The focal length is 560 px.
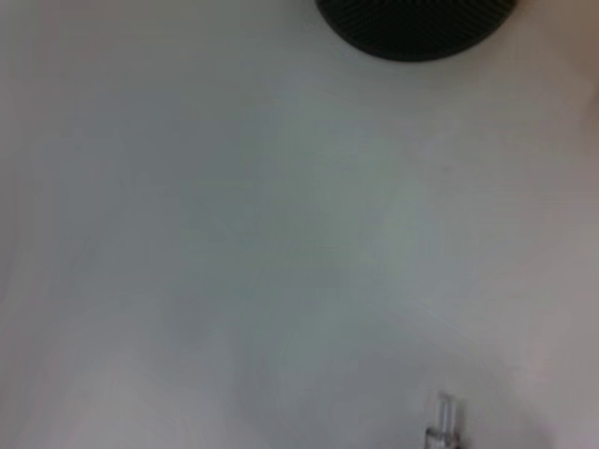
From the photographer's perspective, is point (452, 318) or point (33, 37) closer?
point (452, 318)

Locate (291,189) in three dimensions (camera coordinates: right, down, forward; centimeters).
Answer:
(-0.5, -1.3, 20.4)

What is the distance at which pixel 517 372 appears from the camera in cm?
18.6

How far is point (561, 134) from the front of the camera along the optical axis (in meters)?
0.20

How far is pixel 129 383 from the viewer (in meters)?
0.20

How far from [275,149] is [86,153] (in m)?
0.07

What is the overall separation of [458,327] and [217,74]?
126 millimetres

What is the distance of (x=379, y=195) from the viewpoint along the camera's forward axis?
0.656 ft

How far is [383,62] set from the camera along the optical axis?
206 millimetres

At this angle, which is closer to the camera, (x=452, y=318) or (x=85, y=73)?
(x=452, y=318)

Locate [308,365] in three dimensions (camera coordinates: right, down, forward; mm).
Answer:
(1, 48, 195)

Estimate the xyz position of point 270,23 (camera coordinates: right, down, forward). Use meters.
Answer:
(-0.013, -0.076, 0.214)

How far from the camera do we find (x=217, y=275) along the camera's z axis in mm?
204

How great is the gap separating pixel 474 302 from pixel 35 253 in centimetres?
16.0

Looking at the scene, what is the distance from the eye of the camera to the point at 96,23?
224 millimetres

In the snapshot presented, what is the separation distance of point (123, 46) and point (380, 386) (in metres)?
0.16

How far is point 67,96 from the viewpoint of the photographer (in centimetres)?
22.1

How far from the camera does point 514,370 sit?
0.611 feet

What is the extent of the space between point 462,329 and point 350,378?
41 millimetres

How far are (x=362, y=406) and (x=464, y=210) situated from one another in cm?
7.5

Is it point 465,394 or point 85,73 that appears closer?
point 465,394
